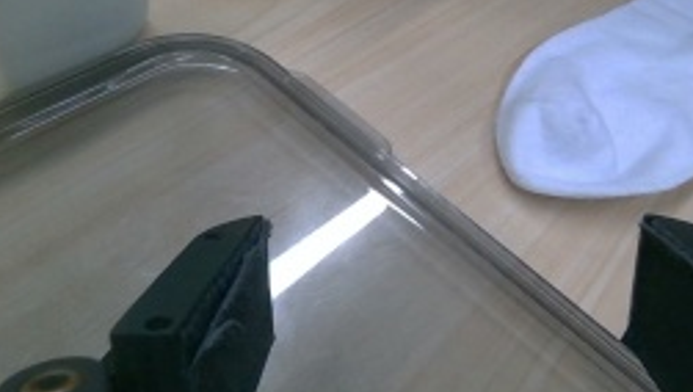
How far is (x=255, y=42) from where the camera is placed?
21.0 centimetres

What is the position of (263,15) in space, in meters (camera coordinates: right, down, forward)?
(-0.029, -0.064, 0.219)

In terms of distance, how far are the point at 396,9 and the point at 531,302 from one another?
0.425 feet

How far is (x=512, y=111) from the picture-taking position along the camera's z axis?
0.21 metres

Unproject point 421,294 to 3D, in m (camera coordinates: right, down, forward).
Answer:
(0.021, 0.027, 0.162)

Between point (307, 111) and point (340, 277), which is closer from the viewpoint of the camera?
point (340, 277)

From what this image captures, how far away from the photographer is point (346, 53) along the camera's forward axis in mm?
216

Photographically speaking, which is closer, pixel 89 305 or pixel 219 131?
pixel 89 305

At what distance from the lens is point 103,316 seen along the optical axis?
0.469ft

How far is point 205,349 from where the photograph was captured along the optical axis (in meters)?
0.07

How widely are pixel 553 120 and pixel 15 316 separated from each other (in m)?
0.17

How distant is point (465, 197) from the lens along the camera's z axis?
0.613 ft

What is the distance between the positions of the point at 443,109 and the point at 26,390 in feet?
0.55

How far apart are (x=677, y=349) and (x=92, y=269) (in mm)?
128

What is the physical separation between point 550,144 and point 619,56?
0.08 meters

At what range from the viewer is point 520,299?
167 millimetres

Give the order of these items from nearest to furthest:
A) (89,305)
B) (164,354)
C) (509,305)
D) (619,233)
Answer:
(164,354) → (89,305) → (509,305) → (619,233)

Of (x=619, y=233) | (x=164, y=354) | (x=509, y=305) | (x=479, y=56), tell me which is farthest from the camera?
(x=479, y=56)

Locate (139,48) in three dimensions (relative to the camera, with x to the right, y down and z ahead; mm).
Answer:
(-63, -45, 192)

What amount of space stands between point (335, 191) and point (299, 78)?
0.04m

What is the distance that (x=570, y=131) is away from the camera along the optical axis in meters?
0.20

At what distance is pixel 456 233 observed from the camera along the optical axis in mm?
176

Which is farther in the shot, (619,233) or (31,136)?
(619,233)
